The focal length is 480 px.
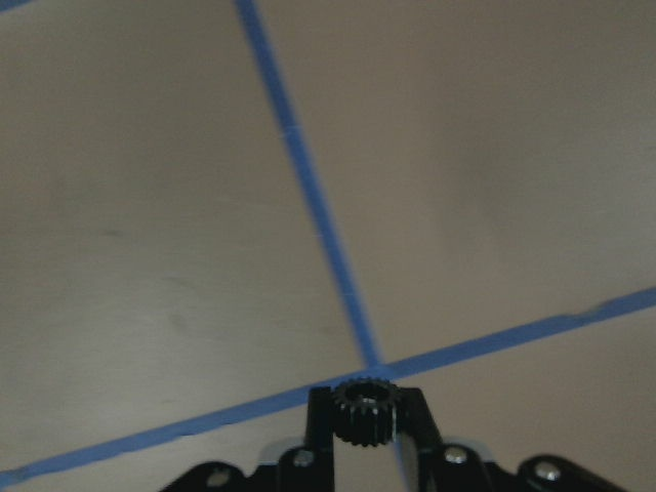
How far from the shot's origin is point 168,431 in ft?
0.882

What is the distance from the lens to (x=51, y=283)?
258mm

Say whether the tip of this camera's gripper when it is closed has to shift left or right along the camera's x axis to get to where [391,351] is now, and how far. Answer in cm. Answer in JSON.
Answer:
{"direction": "right", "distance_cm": 2.1}

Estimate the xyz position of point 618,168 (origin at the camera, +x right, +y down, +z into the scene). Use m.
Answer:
(0.146, -0.039, 0.241)

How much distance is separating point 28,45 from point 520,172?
258mm

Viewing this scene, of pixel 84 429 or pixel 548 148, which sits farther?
pixel 84 429

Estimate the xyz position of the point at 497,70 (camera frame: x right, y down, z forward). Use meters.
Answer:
(0.083, -0.087, 0.236)

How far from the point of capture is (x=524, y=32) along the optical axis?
0.765 ft

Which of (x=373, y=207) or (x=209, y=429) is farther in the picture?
(x=209, y=429)

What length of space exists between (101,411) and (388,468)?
20.8 centimetres

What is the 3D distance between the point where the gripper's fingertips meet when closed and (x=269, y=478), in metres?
0.061

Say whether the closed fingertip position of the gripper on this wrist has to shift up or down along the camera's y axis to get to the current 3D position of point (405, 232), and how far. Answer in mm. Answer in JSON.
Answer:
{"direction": "up", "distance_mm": 65}

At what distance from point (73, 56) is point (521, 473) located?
26.4 cm

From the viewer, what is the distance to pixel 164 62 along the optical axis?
0.240m

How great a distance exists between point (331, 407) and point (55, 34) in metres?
0.230

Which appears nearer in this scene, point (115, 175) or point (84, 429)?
point (115, 175)

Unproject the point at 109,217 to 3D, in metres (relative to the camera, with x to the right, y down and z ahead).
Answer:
(-0.117, -0.015, 0.252)

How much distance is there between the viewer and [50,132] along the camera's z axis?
0.246 m

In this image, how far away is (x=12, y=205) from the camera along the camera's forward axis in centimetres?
25.3

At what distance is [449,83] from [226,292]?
0.158 meters

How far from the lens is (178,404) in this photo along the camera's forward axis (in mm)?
266

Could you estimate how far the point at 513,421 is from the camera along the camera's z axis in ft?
0.859

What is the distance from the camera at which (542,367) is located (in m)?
0.257

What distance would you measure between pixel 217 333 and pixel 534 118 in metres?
0.199

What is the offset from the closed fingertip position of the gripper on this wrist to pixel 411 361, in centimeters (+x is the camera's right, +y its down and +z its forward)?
(3.2, 0.5, 9.8)
